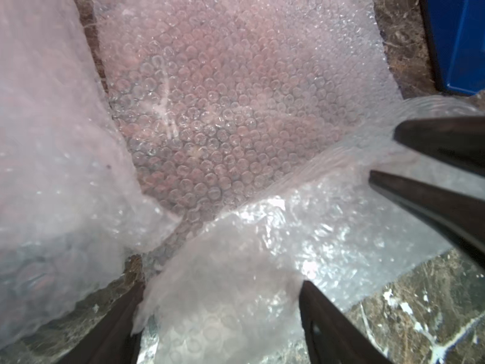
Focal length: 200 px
> hmm, the bubble wrap sheet seen at (241, 84)... left of my hand or right?
(A) right
(B) left
(A)
> How far in the gripper's pointing direction does the bubble wrap sheet seen at (241, 84) lie beyond the fingertips?
(A) 77 millimeters
(B) 138 millimeters
(C) 245 millimeters
(D) 437 millimeters
(B)
> What is the up/down distance the TCP must travel in the tool frame to align with the bubble wrap sheet seen at (241, 84)?
(A) 75 millimeters down
(B) 75 millimeters up
(B)
